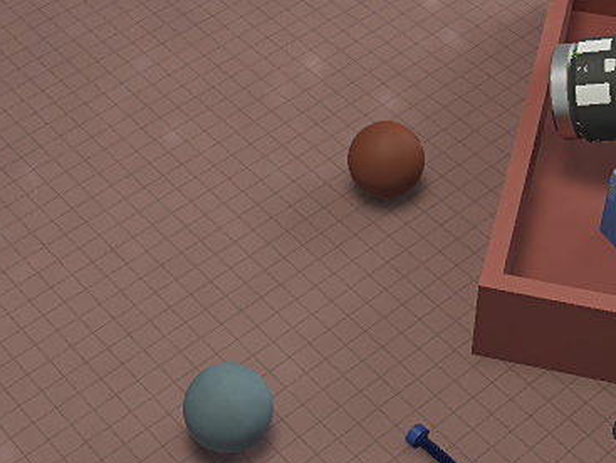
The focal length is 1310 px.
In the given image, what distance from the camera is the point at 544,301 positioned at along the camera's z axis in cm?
81.5

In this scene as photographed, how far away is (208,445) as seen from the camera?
0.809 m

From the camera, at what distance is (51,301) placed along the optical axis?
92.1 cm

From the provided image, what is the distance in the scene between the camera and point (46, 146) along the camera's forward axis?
1019mm
